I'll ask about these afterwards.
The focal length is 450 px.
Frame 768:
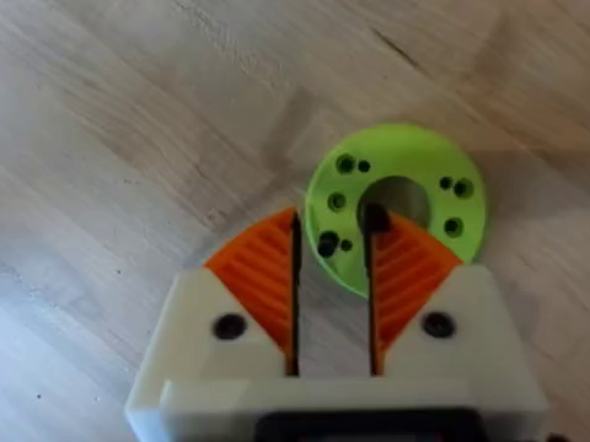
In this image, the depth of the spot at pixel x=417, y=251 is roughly 17.6 cm.
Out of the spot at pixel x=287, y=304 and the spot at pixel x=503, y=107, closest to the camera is the spot at pixel x=287, y=304.
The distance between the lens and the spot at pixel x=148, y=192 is 25.4 cm.
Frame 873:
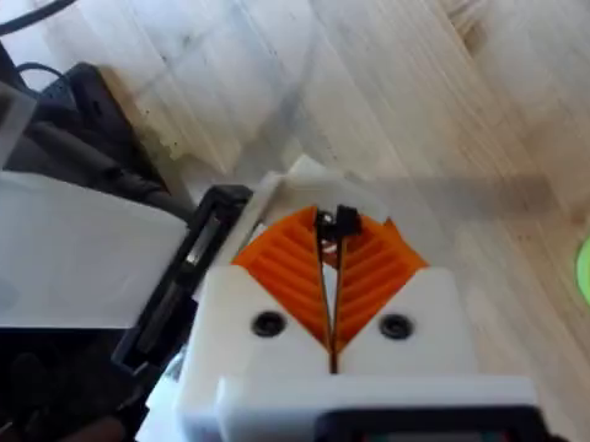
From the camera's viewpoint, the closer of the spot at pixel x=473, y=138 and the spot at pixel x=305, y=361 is the spot at pixel x=305, y=361.
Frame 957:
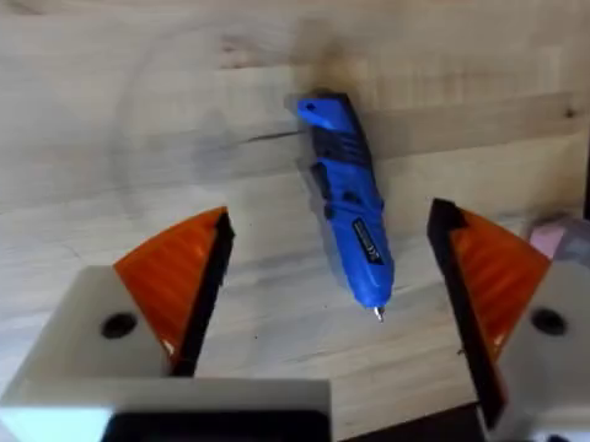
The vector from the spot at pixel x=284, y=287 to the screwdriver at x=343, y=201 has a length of 10.2 cm.
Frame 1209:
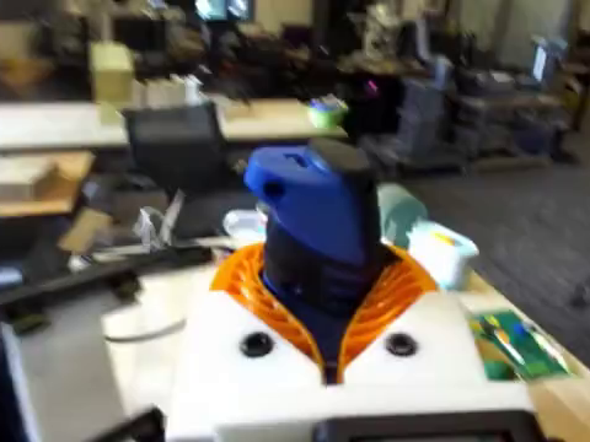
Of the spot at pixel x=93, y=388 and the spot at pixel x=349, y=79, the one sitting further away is the spot at pixel x=349, y=79.
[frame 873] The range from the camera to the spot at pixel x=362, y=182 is 38.8 cm.
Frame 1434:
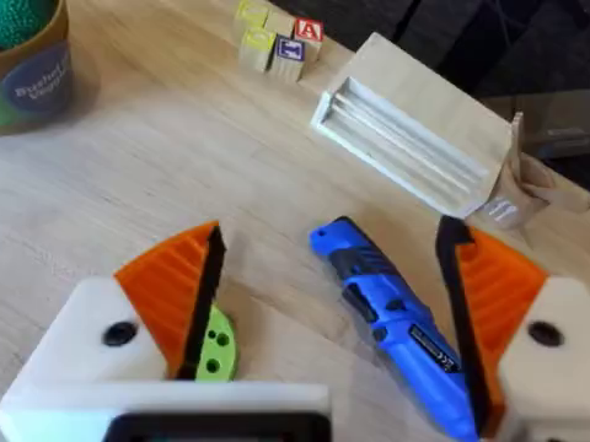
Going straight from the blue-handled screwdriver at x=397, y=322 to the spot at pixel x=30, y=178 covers 31.3 cm.
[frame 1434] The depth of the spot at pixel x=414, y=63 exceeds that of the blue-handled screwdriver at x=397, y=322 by 12.7 cm.
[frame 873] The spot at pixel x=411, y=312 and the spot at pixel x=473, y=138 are 27.4 cm apart.
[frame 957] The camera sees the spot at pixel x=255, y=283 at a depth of 41.4 cm.
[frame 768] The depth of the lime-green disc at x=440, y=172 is 21.7 cm.
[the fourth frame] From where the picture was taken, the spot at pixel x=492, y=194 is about 365.7 cm away.
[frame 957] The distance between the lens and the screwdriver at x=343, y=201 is 38.0 cm.
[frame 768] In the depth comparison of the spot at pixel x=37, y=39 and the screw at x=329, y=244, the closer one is the screw at x=329, y=244.
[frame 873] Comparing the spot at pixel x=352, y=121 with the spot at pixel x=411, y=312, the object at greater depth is the spot at pixel x=352, y=121.
